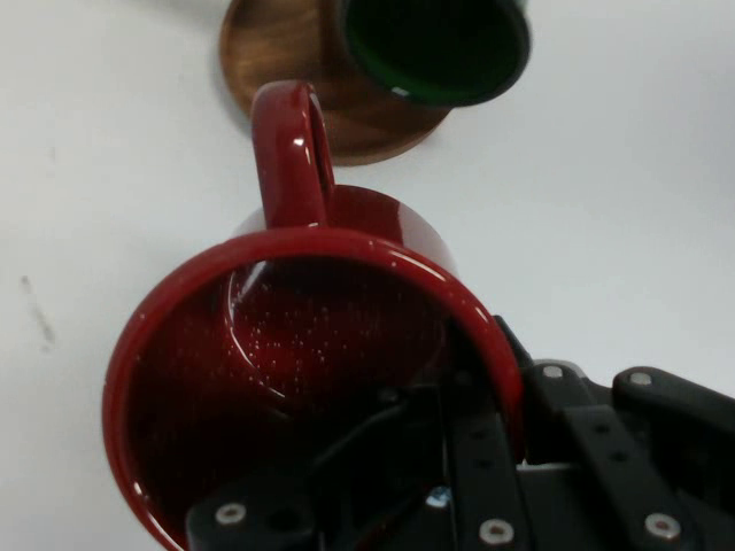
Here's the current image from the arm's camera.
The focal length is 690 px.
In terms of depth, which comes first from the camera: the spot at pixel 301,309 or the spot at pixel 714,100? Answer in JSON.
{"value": "spot at pixel 301,309"}

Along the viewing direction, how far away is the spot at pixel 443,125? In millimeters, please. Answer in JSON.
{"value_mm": 416}

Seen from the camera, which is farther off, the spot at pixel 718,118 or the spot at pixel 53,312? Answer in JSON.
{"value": "spot at pixel 718,118"}

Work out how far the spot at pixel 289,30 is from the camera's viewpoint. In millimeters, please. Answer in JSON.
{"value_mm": 407}

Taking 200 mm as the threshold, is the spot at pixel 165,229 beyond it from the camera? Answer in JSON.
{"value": true}

